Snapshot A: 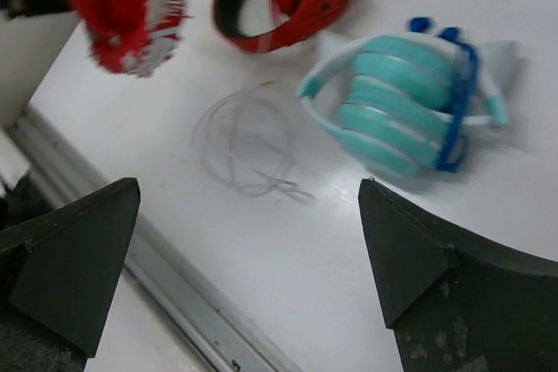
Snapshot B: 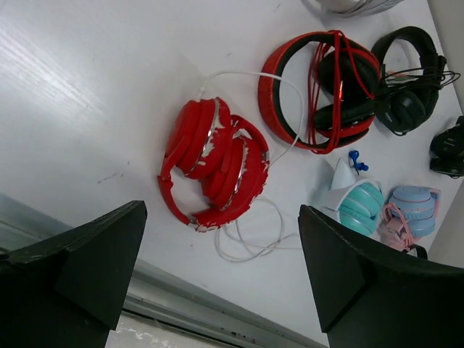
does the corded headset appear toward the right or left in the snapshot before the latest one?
right

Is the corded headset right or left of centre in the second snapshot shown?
right

